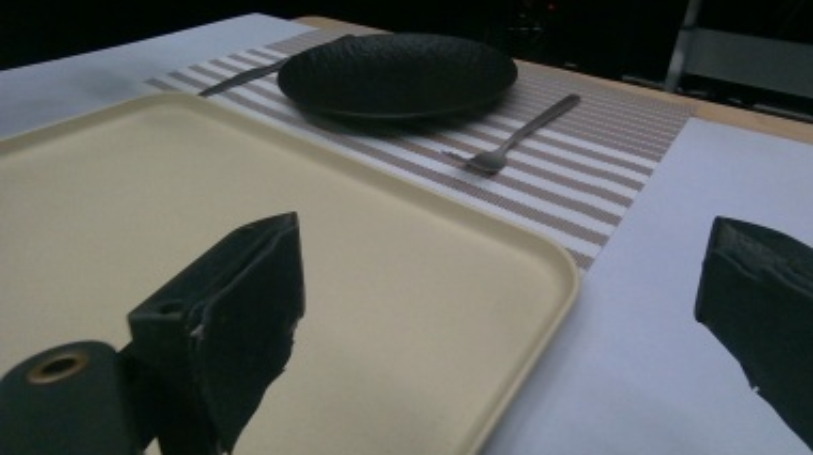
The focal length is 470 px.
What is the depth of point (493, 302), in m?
0.218
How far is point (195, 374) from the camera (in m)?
0.060
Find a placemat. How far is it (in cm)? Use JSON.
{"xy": [568, 184], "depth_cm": 30.4}
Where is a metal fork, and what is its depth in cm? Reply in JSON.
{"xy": [488, 161], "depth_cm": 32.4}
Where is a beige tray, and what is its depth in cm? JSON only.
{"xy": [441, 287], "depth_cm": 22.5}
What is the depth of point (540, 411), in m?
0.177
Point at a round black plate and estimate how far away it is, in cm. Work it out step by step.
Pixel: (386, 75)
Endpoints: (279, 76), (514, 76)
Size in the image = 514 - 279 = 235 px
True size ≈ 20.0 cm
Distance from the camera = focal length * true size / size in the image = 470 * 20.0 / 235 = 40.0 cm
